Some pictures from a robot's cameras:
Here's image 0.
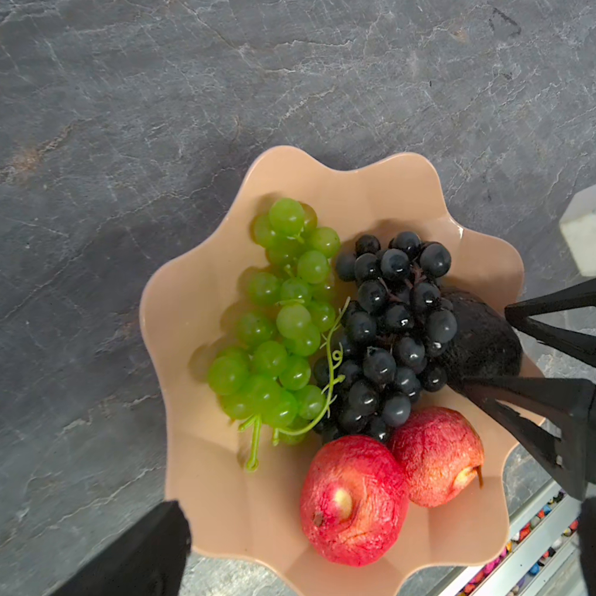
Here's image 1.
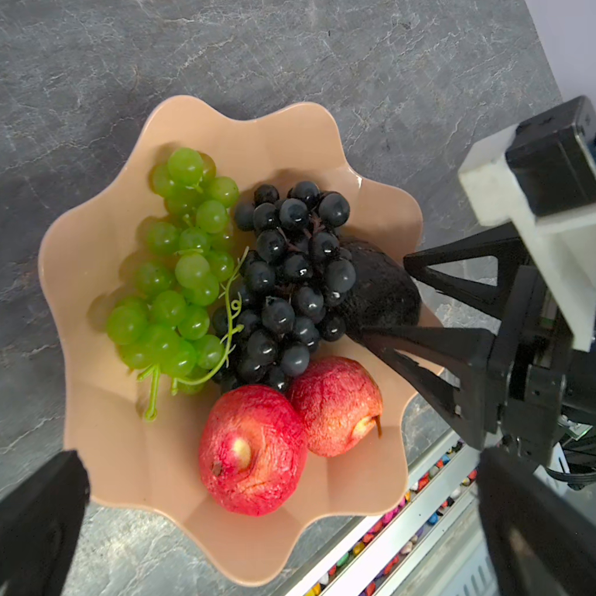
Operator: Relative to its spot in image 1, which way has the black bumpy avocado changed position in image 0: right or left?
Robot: right
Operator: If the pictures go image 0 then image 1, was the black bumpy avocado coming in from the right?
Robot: yes
